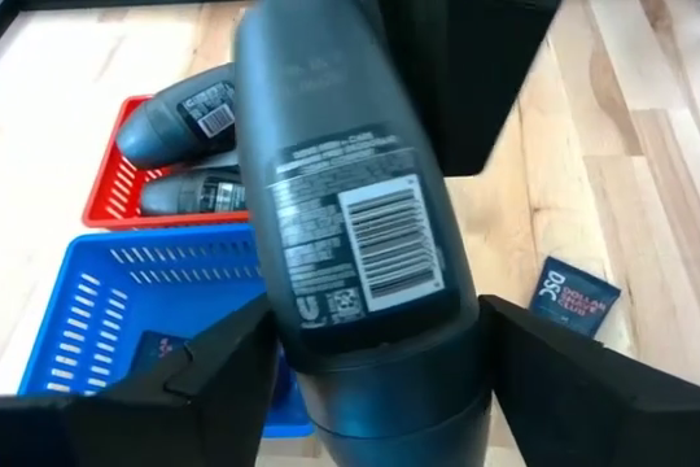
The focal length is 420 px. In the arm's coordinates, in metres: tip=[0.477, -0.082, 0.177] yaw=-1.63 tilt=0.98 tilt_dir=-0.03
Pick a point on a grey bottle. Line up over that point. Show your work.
Grey bottle: pixel (345, 247)
Where the gripper would land: (380, 310)
Gap right in the image ≈ -0.008 m
Gap up in the image ≈ -0.004 m
Image right, in the arm's axes = (cos(yaw), sin(yaw)) = (cos(-1.63), sin(-1.63)) = (-0.059, -0.998)
Image up, in the arm's axes = (-sin(yaw), cos(yaw)) = (0.998, -0.059)
Move = gap right × image right + gap up × image up = -0.008 × (-0.059, -0.998) + (-0.004) × (0.998, -0.059) = (-0.004, 0.008) m
Target = tip + move = (0.477, -0.082) + (-0.004, 0.008) = (0.473, -0.074) m
Length of the move = √((-0.004)² + 0.008²) = 0.009 m
Lined up already (within 0.02 m)? 0.009 < 0.02, so yes
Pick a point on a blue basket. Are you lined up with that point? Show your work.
Blue basket: pixel (105, 318)
Where the gripper would land: (380, 310)
Gap right in the image ≈ -0.159 m
Gap up in the image ≈ 0.059 m
Image right, in the arm's axes = (cos(yaw), sin(yaw)) = (cos(-1.63), sin(-1.63)) = (-0.059, -0.998)
Image up, in the arm's axes = (-sin(yaw), cos(yaw)) = (0.998, -0.059)
Move = gap right × image right + gap up × image up = -0.159 × (-0.059, -0.998) + 0.059 × (0.998, -0.059) = (0.068, 0.155) m
Target = tip + move = (0.477, -0.082) + (0.068, 0.155) = (0.545, 0.073) m
Length of the move = √(0.068² + 0.155²) = 0.169 m
Lined up (within 0.02 m)? 0.169 ≥ 0.02, so no
